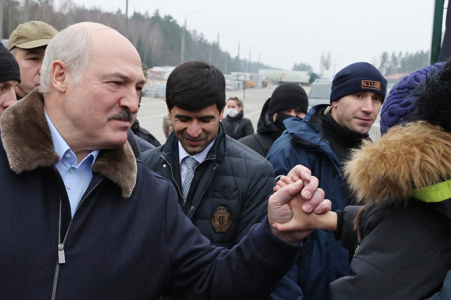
the khaki baseball cap seen at 31,35 distance from the black padded jacket seen at 221,224 (metres):
1.0
farther of the man's dark blue coat seen at 322,247 and the purple knit hat:
man's dark blue coat
